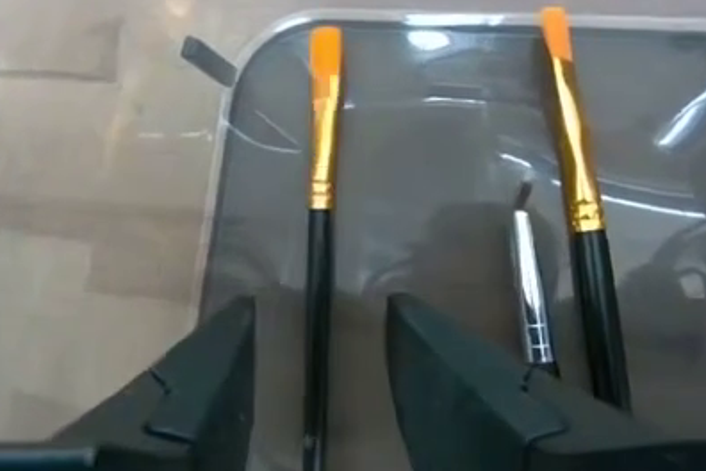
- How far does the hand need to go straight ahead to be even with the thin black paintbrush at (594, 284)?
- 1.0 centimetres
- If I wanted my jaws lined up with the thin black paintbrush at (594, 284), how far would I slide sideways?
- 5.4 centimetres to the right
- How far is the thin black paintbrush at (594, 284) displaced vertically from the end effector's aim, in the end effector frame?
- 0.4 centimetres up
